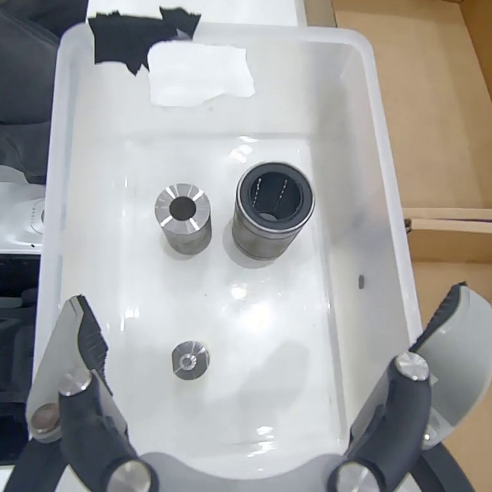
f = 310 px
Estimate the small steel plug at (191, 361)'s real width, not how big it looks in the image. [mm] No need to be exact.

24 millimetres

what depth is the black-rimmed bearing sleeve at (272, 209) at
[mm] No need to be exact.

236 millimetres

